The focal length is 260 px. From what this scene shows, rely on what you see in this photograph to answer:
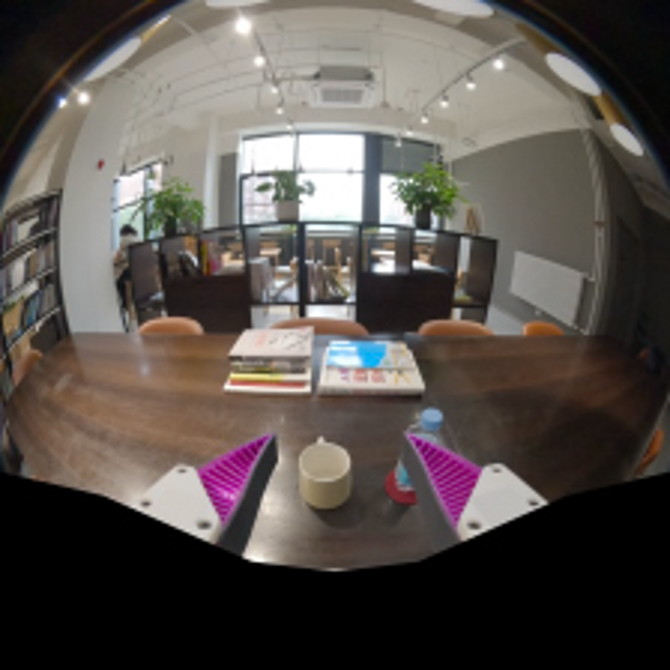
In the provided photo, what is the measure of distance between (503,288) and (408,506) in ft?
15.041

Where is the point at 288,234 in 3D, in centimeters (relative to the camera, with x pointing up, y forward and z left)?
(212.3, 525.2, 100.7)

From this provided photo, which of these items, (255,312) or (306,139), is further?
(306,139)

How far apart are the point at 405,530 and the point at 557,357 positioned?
1.048m

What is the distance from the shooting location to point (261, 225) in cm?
161.7

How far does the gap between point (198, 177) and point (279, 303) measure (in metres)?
4.967

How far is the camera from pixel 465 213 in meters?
1.752

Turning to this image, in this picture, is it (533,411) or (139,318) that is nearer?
(533,411)

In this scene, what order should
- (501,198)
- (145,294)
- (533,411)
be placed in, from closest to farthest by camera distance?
(533,411)
(145,294)
(501,198)

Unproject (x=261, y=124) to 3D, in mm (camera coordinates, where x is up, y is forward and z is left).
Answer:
(4865, 4356, 1716)

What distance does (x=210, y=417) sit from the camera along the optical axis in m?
0.567

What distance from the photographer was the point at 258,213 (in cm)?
557.4

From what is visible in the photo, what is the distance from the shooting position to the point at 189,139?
3951 millimetres

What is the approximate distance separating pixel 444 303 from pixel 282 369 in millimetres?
1567

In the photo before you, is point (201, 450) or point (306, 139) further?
point (306, 139)

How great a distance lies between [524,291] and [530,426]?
3637 millimetres

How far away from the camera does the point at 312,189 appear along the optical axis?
5.810 feet

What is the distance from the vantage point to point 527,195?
9.003 feet

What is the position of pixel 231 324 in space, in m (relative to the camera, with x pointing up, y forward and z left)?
(0.073, 1.853, 0.778)

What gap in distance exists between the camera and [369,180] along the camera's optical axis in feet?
17.601

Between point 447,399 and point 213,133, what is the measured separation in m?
6.751

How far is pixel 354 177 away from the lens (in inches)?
209.32

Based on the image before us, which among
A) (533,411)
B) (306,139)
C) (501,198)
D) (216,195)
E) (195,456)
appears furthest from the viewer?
(216,195)
